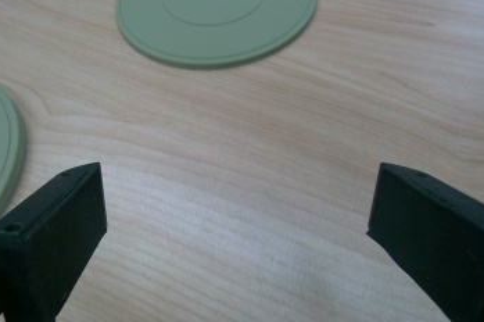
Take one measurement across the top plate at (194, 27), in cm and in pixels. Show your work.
True size ≈ 13.6 cm
Opposite edges: (119, 28), (303, 28)
Apparent size = 303 - 119 = 184 px
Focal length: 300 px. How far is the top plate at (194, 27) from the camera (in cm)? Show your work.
Distance = focal length × true size / apparent size = 300 × 13.6 / 184 = 22.2 cm
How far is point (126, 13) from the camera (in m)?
0.240
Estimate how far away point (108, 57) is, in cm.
22.1
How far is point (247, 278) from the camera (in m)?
0.141
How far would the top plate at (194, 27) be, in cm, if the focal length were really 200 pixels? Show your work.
Distance = focal length × true size / apparent size = 200 × 13.6 / 184 = 14.8 cm
